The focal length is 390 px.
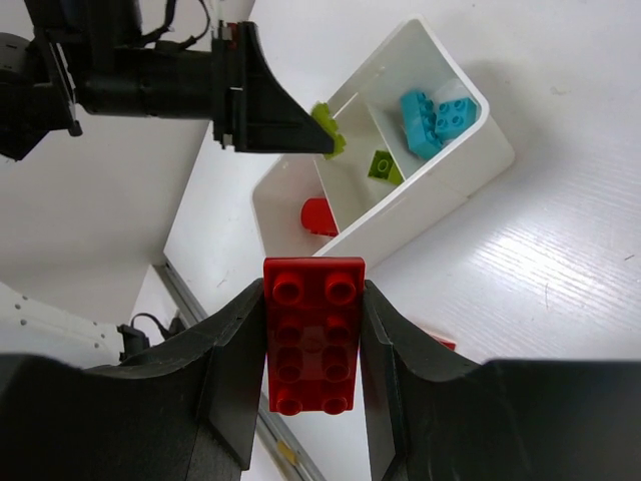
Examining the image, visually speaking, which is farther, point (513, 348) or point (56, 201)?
point (56, 201)

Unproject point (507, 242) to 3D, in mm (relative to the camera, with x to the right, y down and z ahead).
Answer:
(154, 4, 339)

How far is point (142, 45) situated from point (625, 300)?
1.316 feet

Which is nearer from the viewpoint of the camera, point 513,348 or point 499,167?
point 513,348

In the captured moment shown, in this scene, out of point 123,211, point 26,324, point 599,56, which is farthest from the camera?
point 123,211

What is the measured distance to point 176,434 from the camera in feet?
0.20

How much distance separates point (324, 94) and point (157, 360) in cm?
53.3

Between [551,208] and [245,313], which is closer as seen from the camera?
[245,313]

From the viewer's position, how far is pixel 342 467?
419 mm

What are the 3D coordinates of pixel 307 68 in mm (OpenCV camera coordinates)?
(-33, -258, 597)

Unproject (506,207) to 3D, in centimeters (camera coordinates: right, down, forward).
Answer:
(15.6, -2.6, 34.5)

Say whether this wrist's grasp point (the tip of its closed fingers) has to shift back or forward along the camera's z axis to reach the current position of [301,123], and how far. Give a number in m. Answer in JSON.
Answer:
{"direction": "forward", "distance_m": 0.187}

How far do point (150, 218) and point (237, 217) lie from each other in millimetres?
286

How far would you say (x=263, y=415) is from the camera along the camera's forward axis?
52.3cm

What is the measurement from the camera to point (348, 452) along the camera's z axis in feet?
1.37

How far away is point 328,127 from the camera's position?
0.35m

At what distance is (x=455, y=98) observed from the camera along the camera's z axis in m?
0.40

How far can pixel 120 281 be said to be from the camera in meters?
0.85

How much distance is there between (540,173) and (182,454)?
345mm

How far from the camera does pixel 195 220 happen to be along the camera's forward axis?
77.3 cm

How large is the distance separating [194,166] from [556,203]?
2.292ft

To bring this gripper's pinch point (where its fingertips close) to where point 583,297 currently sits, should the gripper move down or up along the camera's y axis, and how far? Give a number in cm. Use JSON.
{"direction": "down", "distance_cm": 2.5}

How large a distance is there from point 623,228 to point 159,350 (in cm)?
32.1

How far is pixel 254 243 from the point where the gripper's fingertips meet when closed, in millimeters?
476

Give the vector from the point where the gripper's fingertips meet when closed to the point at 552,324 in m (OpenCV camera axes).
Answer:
(0.179, 0.048, 0.154)

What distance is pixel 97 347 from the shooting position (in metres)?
0.53

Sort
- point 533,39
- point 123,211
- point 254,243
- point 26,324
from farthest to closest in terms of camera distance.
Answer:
point 123,211 > point 254,243 > point 26,324 > point 533,39
